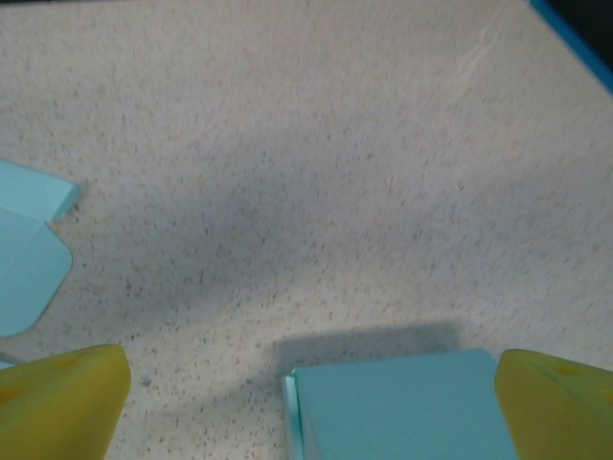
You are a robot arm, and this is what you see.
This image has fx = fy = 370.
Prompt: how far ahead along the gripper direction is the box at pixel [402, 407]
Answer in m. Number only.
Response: 0.080

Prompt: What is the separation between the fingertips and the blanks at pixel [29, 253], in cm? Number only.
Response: 28.8

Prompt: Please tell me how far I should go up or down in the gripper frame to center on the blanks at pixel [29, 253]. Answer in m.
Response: 0.073 down

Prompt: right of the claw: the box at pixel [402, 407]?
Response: Yes

